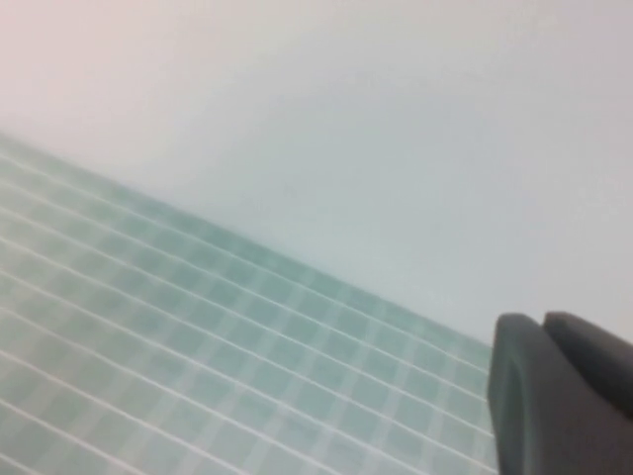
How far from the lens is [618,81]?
18.98 inches

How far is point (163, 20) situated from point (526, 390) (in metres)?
0.58

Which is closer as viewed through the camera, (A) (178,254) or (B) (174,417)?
(B) (174,417)

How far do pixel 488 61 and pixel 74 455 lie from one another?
467mm

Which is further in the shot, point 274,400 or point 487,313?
point 487,313

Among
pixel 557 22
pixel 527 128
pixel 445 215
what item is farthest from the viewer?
pixel 445 215

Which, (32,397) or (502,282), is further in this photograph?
(502,282)

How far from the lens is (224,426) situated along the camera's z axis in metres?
0.53

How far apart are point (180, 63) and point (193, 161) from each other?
115mm

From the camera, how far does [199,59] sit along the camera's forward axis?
60.2 cm

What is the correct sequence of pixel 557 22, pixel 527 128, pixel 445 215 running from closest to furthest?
pixel 557 22
pixel 527 128
pixel 445 215

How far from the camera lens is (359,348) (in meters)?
0.64

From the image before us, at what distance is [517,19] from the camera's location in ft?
1.57

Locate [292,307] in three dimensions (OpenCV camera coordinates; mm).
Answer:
(-18, 70, 662)

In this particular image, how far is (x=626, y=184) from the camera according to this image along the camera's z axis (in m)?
0.53

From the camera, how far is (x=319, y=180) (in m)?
0.64

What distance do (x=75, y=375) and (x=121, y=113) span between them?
30.2cm

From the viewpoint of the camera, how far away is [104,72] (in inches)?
25.62

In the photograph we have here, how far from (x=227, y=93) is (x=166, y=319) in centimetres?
23.9

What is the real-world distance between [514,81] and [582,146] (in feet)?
0.28

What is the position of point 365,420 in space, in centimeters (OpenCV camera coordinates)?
(5.5, 16.9, 57.4)

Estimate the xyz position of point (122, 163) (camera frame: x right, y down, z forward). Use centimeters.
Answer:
(-22.5, -9.7, 72.3)

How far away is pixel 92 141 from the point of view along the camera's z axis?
0.72 metres
